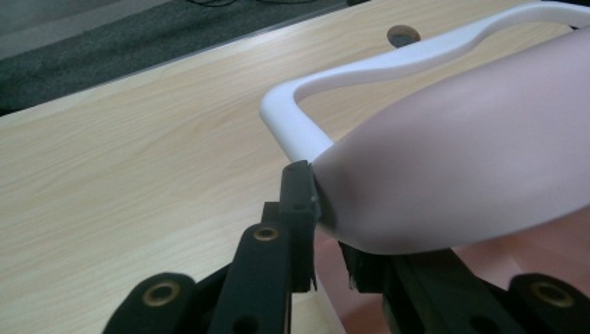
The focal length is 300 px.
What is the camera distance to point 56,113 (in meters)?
0.365

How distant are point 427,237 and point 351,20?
445 millimetres

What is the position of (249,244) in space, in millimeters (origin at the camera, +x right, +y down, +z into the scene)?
(-10, 18, 69)

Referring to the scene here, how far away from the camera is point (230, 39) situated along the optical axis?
1.231m

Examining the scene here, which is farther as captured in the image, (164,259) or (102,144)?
(102,144)

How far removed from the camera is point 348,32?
43.1cm

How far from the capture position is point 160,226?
31.9cm

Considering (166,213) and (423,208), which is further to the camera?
(166,213)

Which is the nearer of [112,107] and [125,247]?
[125,247]

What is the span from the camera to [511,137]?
0.055 m

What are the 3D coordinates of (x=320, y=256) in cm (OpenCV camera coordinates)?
(2.6, 9.2, 31.0)

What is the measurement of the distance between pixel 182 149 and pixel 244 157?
73 millimetres

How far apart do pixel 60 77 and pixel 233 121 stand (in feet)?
3.856

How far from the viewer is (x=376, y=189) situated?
0.068 m

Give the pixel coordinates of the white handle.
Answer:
[362, 68]

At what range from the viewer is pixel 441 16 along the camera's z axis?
453 millimetres

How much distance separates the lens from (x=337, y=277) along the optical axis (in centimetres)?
30.1

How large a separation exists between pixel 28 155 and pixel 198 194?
20.3 centimetres
